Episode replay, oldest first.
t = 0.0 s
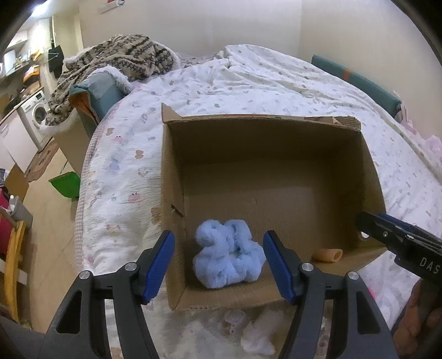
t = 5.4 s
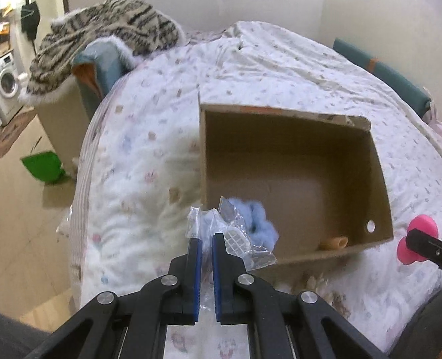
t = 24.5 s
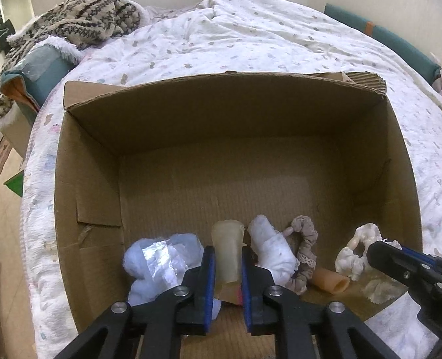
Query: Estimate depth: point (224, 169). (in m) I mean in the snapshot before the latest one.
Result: 0.335 meters
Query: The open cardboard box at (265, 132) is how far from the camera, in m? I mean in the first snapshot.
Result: 0.195 meters
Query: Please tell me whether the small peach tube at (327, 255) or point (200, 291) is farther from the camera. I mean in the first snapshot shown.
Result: the small peach tube at (327, 255)
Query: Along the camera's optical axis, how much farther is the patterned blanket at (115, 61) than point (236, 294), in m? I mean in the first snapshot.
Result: 0.248 meters
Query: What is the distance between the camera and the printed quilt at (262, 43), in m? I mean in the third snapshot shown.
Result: 0.556 meters
